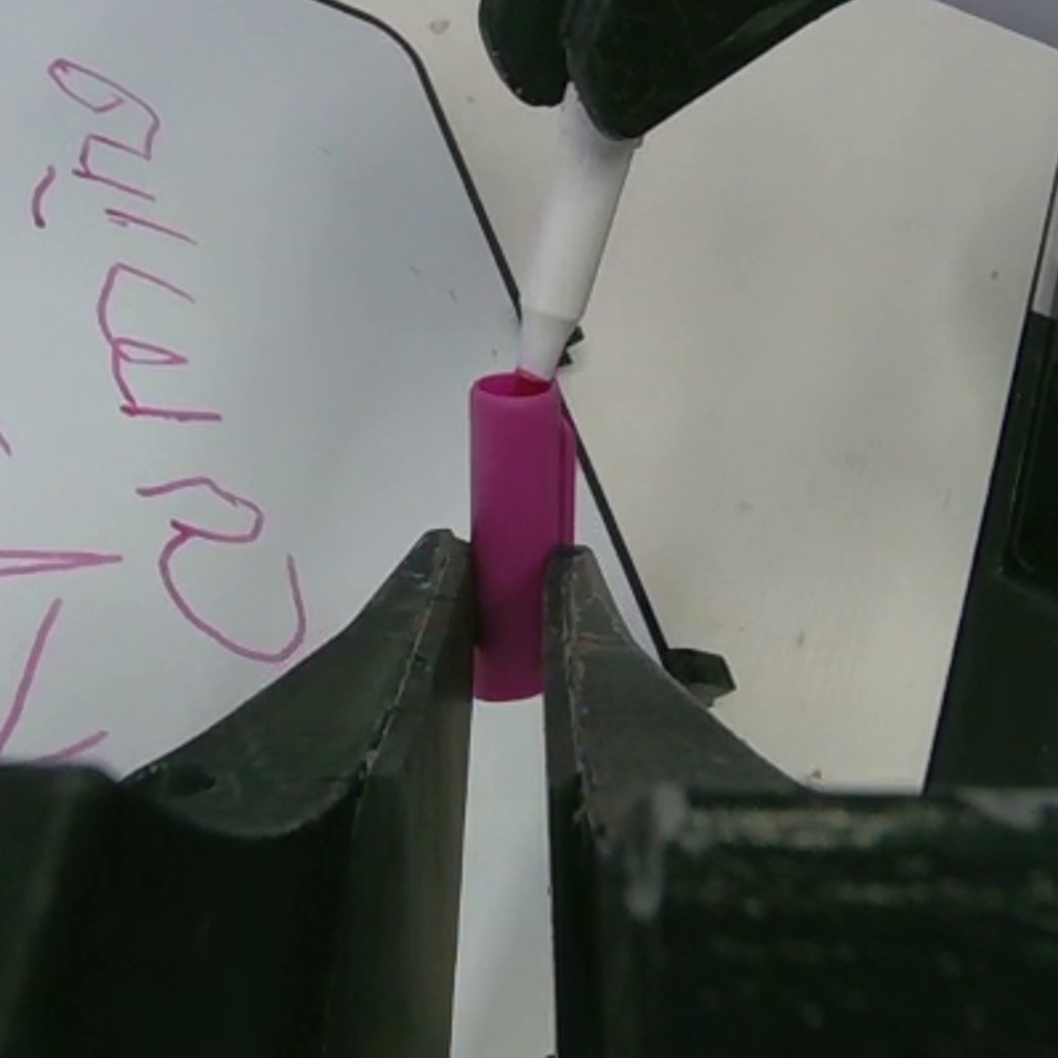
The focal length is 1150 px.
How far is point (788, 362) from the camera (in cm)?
49.8
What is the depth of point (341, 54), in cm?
48.0
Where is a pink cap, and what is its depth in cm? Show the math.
Pixel: (519, 431)
Edges: (471, 536), (572, 536)
Apparent size = 572 − 471 = 101 px
Physical size ≈ 1.2 cm
Depth = focal length × physical size ÷ apparent size = 1150 × 1.2 ÷ 101 = 13.7 cm
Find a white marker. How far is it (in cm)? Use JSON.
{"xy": [591, 155], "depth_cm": 12.7}
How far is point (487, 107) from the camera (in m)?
0.550
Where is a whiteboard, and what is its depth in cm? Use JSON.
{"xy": [19, 315], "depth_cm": 29.6}
